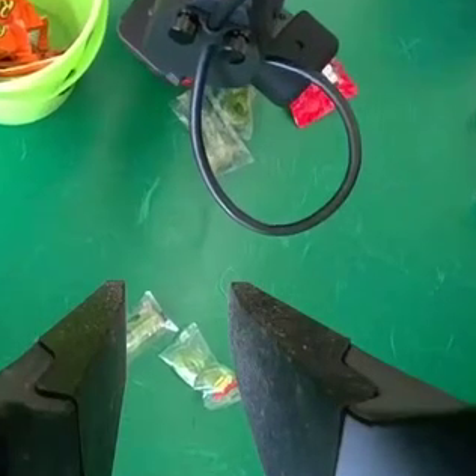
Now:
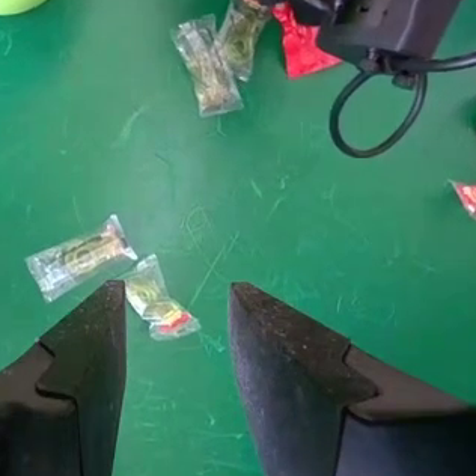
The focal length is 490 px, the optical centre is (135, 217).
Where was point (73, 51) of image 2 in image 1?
[83, 145]
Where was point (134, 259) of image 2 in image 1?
[176, 331]
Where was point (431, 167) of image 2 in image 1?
[455, 185]
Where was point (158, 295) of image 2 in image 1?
[206, 363]
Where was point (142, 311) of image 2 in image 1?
[192, 381]
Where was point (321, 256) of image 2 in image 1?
[363, 294]
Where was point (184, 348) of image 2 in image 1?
[242, 412]
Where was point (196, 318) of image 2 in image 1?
hidden
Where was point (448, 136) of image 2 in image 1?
[464, 150]
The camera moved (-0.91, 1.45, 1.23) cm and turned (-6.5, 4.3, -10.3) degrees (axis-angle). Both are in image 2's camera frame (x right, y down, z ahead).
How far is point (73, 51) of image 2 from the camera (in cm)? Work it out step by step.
Match in image 1: (83, 145)
Lens distortion: small
Corrected for the turn = (83, 145) rotated by (6.5, -4.3, 10.3) degrees = (63, 74)
Disparity in y = 74 − 51 = 23 px
Pixels from centre = 74 − 217 = -143 px
Depth = (focal length × move down − pixels from centre × move ahead) / disparity = (490 × 1.45 − (-143) × 1.23) / 23 = (710.5 − (-175.89)) / 23 = 886.39 / 23 = 38.5 cm
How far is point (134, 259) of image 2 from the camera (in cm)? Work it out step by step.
Match in image 1: (176, 331)
Lens distortion: small
Corrected for the turn = (176, 331) rotated by (6.5, -4.3, 10.3) degrees = (123, 276)
Disparity in y = 276 − 259 = 17 px
Pixels from centre = 276 − 217 = 59 px
Depth = (focal length × move down − pixels from centre × move ahead) / disparity = (490 × 1.45 − 59 × 1.23) / 17 = (710.5 − 72.57) / 17 = 637.93 / 17 = 37.5 cm
